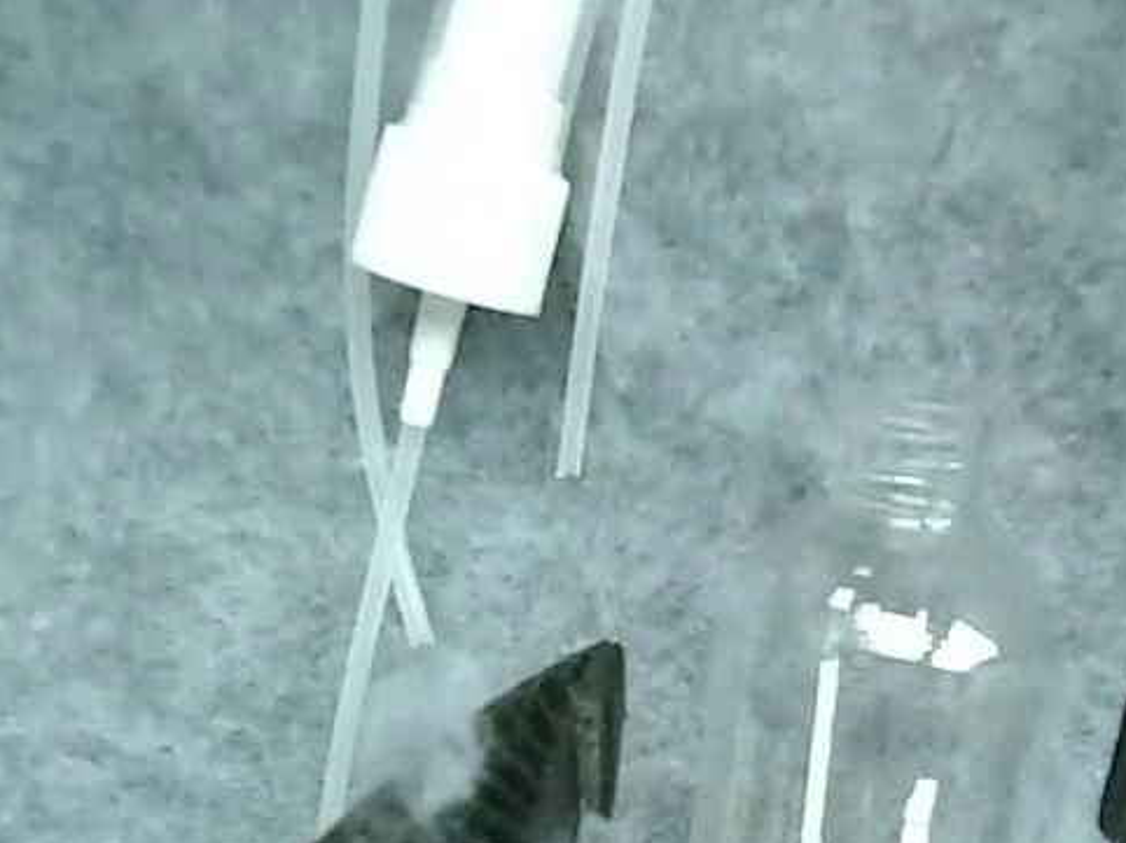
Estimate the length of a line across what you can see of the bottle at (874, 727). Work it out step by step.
Real size ~ 4.7 cm
Edge pixels: (706, 710), (1029, 743)
Apparent size = sqrt((1029 - 706)**2 + (743 - 710)**2) = 325 px
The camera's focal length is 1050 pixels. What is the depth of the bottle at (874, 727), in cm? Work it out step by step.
Depth = focal length * real size / apparent size = 1050 * 4.7 / 325 = 15.2 cm
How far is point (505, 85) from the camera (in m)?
0.120
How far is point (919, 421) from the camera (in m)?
0.143
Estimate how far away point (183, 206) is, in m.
0.136
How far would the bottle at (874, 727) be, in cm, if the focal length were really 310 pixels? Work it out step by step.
Depth = focal length * real size / apparent size = 310 * 4.7 / 325 = 4.5 cm
